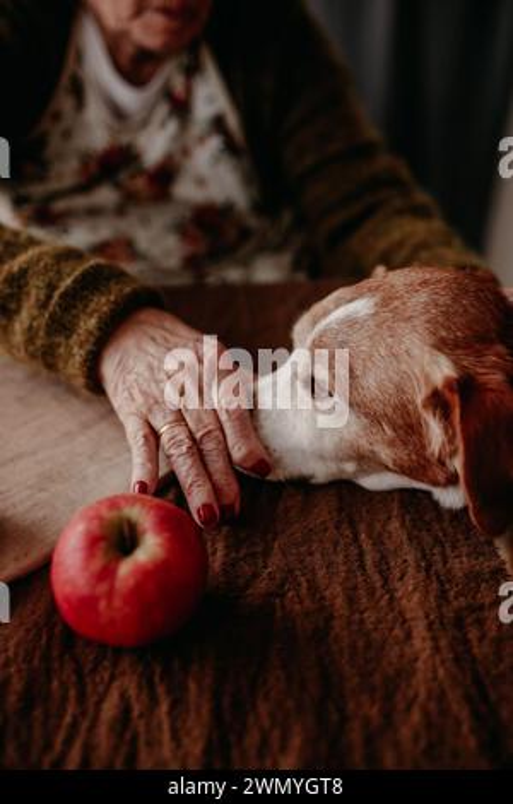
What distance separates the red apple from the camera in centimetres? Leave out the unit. 49.0
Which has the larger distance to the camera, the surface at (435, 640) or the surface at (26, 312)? surface at (26, 312)
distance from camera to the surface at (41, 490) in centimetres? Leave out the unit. 58.1
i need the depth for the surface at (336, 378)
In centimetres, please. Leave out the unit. 61.0
